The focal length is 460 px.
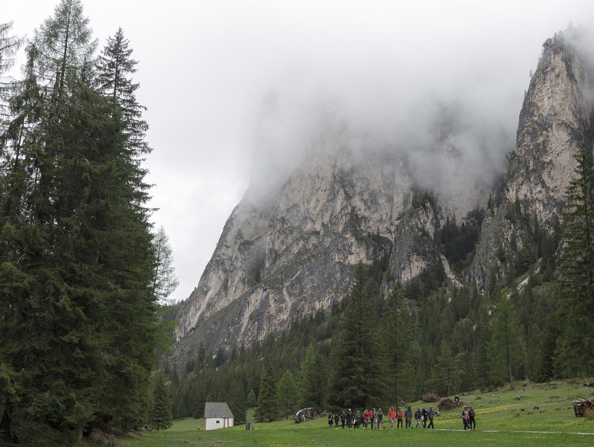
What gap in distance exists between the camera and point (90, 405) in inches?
760

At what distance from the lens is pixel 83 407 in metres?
18.6

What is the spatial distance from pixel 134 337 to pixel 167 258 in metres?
14.9

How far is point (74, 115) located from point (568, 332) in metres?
36.2

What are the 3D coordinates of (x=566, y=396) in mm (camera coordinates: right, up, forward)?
(24728, -15797, 42433)

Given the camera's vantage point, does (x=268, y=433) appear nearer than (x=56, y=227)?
No

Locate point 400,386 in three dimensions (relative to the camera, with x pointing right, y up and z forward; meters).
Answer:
(12.66, -19.88, 56.73)

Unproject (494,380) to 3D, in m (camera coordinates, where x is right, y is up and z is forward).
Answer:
(31.12, -24.85, 73.18)

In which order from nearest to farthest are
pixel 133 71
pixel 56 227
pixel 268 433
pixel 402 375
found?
pixel 56 227, pixel 133 71, pixel 268 433, pixel 402 375

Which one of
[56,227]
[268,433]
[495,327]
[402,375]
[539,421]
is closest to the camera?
[56,227]

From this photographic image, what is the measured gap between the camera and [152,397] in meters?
35.6

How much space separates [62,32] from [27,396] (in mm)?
17873

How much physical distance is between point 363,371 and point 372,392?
8.03 feet

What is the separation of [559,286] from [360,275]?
23690mm

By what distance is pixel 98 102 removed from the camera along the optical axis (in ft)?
78.0

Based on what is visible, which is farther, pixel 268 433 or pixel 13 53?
pixel 268 433

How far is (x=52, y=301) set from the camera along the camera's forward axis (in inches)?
754

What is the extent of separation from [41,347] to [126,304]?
568cm

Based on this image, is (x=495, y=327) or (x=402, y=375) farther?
(x=495, y=327)

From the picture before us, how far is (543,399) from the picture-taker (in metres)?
43.4

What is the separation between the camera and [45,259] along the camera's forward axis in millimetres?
20186

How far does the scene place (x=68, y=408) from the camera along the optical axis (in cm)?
1903

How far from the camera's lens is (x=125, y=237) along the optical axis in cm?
2356
